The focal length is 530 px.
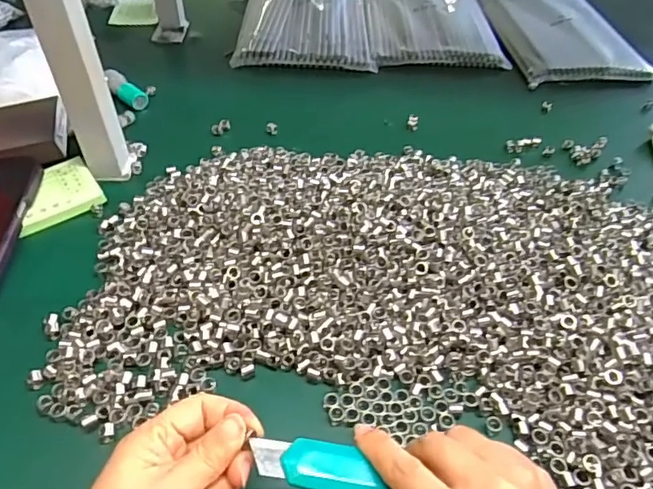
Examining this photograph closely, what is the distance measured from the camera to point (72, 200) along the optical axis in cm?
49.4

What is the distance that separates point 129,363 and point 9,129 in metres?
0.303

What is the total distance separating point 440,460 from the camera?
0.851 ft

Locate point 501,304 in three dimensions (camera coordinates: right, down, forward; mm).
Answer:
(133, 45, 396)

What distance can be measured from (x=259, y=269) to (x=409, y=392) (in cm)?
15.3

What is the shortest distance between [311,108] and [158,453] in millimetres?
453

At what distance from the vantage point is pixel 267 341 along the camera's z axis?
0.381m

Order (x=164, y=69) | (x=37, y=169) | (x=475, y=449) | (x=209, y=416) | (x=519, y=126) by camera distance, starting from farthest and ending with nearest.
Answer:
(x=164, y=69), (x=519, y=126), (x=37, y=169), (x=209, y=416), (x=475, y=449)

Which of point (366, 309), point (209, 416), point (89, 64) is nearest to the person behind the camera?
point (209, 416)

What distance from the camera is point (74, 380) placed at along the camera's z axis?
14.36 inches

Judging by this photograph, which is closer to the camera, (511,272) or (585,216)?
(511,272)

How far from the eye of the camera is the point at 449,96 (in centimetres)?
65.3

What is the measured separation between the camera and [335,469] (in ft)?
0.906

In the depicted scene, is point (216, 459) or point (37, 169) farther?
point (37, 169)

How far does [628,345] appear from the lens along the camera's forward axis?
14.25 inches

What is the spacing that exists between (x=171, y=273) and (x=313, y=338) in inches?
5.01

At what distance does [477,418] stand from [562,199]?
0.810ft

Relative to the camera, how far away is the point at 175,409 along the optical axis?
0.290 meters

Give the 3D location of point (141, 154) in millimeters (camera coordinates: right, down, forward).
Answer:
(-186, -91, 552)

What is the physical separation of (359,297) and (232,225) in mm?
130

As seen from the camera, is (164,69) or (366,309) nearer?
(366,309)

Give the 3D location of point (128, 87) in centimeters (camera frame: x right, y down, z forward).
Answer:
(-22.3, -17.9, 61.9)

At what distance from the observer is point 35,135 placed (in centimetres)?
52.1
